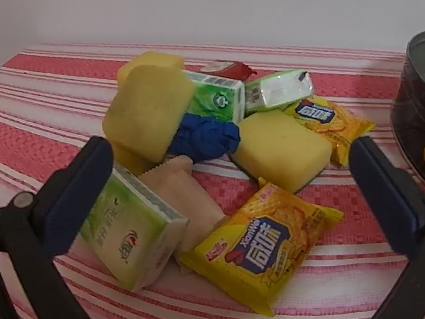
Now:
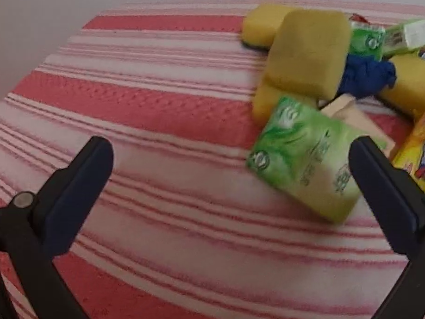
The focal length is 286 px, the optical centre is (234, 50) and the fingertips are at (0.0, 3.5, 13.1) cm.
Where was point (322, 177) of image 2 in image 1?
[111, 241]
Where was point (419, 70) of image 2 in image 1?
[273, 133]
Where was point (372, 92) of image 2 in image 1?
[215, 155]
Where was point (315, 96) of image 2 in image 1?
[142, 158]
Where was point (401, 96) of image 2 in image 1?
[246, 161]
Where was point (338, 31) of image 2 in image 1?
[168, 91]
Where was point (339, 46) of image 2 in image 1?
[166, 107]
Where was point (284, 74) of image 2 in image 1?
[113, 133]
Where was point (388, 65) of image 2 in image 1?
[229, 128]
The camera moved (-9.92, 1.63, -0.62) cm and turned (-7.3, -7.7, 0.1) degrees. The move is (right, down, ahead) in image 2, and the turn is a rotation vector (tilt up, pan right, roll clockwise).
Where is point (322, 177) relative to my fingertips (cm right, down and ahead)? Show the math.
In image 1: (111, 241)
Lens distortion: too large to triangulate
Estimated depth ≈ 14.4 cm
Right of the camera ≈ 5.0 cm
Down from the camera ≈ 7.1 cm
From the fingertips = (right, down, depth) − fingertips = (5.0, 7.1, 14.4) − (0.0, 3.5, 13.1) = (5.0, 3.6, 1.3) cm
Is that point where the fingertips would close? no
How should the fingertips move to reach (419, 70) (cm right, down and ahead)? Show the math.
In image 1: (273, 133)
Lens distortion: too large to triangulate
Estimated depth ≈ 20.5 cm
Right of the camera ≈ 15.7 cm
Down from the camera ≈ 1.7 cm
From the fingertips = (right, down, depth) − fingertips = (15.7, 1.7, 20.5) − (0.0, 3.5, 13.1) = (15.7, -1.8, 7.4) cm
Is that point where the fingertips would close? no
